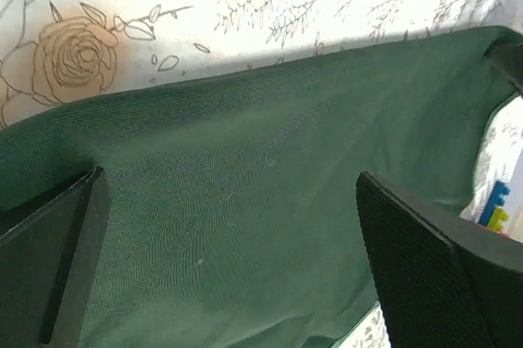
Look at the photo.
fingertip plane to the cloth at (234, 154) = 3.2 cm
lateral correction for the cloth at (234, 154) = 0.2 cm to the right
